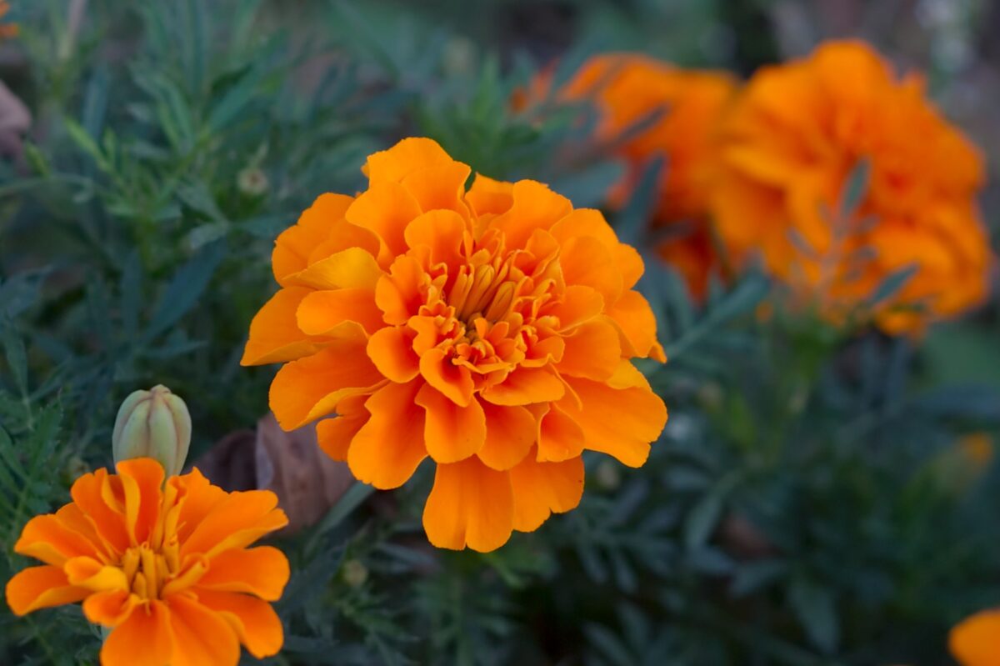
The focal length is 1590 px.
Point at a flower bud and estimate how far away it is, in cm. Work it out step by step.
Pixel: (153, 429)
Endpoints: (125, 398), (183, 466)
Apparent size = sqrt((183 - 125)**2 + (466 - 398)**2) = 89 px
Real size ~ 1.1 cm
Depth = focal length * real size / apparent size = 1590 * 1.1 / 89 = 19.7 cm
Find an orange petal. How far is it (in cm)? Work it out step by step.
Pixel: (322, 382)
Endpoints: (271, 410), (367, 357)
Apparent size = sqrt((367 - 271)**2 + (410 - 357)**2) = 110 px
Real size ~ 1.4 cm
Depth = focal length * real size / apparent size = 1590 * 1.4 / 110 = 20.2 cm
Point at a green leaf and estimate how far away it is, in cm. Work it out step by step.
Pixel: (185, 289)
Endpoints: (146, 339), (220, 242)
Apparent size = sqrt((220 - 146)**2 + (339 - 242)**2) = 122 px
Real size ~ 1.8 cm
Depth = focal length * real size / apparent size = 1590 * 1.8 / 122 = 23.5 cm
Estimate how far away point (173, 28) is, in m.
0.269
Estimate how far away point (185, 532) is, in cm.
19.3
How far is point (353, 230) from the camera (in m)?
0.207
